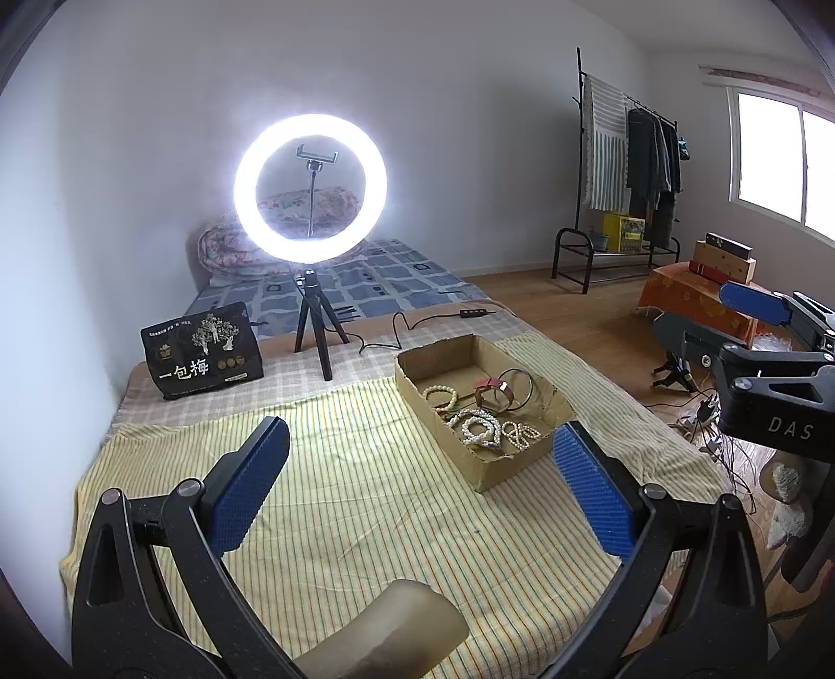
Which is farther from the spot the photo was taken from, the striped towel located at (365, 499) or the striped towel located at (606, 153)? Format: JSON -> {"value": "striped towel located at (606, 153)"}
